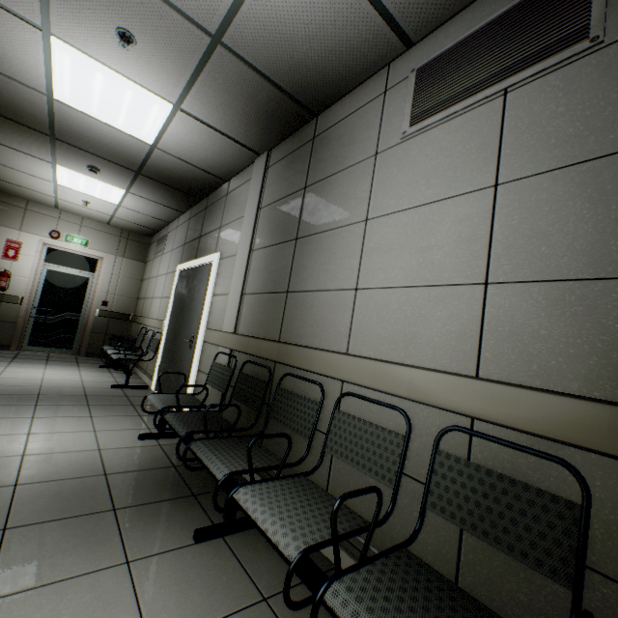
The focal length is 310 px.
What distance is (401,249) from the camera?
6.08 ft

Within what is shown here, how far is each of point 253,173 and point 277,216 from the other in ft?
3.27

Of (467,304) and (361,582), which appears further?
(467,304)

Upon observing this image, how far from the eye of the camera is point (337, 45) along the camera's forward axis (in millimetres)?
2166

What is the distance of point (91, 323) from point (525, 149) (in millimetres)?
8881

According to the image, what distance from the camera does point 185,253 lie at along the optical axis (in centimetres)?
543

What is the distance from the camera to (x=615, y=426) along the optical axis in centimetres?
100

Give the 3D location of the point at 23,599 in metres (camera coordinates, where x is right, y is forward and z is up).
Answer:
(-1.17, 1.26, -1.19)

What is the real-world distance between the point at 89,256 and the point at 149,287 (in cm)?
187

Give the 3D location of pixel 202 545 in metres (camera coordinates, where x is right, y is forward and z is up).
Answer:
(-0.60, 1.74, -1.33)

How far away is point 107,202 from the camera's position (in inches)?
240

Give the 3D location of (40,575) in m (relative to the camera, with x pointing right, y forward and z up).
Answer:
(-1.21, 1.39, -1.19)

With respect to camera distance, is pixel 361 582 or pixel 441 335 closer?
pixel 361 582

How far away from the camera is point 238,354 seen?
318 cm

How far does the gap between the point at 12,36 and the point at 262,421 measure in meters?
3.79

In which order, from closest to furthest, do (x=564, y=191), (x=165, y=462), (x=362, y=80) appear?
(x=564, y=191) < (x=362, y=80) < (x=165, y=462)

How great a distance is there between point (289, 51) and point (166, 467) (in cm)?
339

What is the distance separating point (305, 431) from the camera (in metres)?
2.04

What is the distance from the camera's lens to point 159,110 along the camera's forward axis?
3.15 meters

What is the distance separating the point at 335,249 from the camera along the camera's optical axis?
2.32m

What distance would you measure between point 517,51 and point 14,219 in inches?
357

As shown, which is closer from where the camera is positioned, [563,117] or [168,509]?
[563,117]

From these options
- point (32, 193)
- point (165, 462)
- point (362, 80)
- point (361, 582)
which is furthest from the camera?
point (32, 193)
